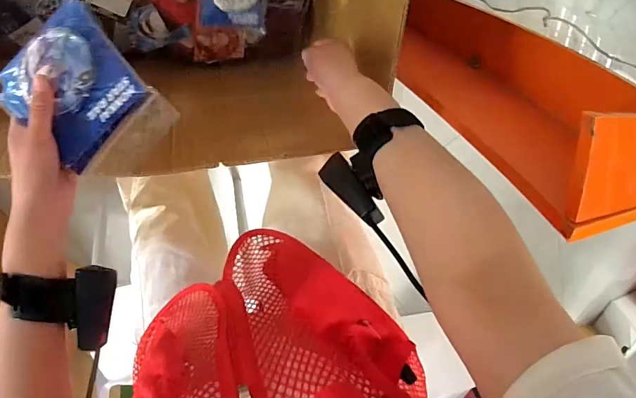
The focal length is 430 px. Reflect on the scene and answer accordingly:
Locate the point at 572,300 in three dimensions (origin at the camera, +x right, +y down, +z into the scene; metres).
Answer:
(1.593, 0.652, 2.292)

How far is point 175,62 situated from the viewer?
68.3 centimetres

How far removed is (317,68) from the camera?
42.4 cm

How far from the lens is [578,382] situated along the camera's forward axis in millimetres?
167

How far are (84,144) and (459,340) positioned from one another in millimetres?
306

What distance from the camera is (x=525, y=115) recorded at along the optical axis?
0.673 metres

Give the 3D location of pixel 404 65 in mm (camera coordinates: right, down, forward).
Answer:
(160, -237, 743)

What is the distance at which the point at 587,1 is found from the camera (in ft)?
3.660

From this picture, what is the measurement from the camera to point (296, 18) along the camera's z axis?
690mm

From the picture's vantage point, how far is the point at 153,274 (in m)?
0.570

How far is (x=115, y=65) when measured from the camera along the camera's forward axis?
0.924ft

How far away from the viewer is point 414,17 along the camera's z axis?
0.755 meters

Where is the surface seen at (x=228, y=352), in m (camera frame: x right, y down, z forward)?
(-0.070, 0.126, 0.329)

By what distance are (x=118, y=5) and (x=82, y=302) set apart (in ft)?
1.606
